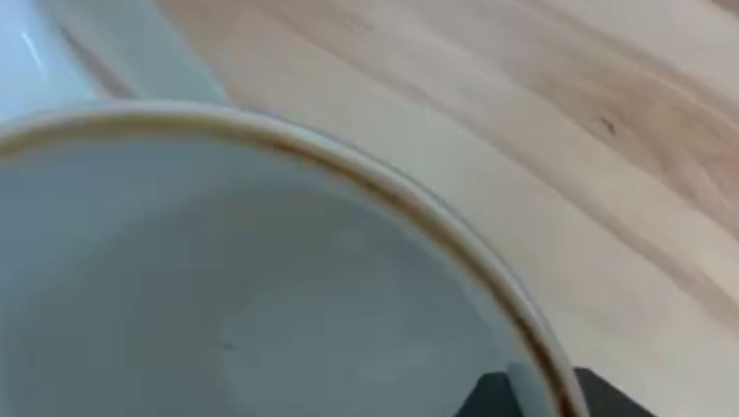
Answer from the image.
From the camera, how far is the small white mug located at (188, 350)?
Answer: 12.5 cm
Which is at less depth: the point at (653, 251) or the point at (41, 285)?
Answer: the point at (41, 285)
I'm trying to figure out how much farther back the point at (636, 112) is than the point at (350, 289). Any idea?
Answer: 6.3 cm
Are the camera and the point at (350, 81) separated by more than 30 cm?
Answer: no
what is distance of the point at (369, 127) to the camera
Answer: 18.7 cm
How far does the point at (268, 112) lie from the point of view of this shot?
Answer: 19.1 cm
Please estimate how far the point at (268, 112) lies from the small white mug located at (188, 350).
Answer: 8.4 cm
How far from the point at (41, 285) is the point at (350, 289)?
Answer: 4.9 cm
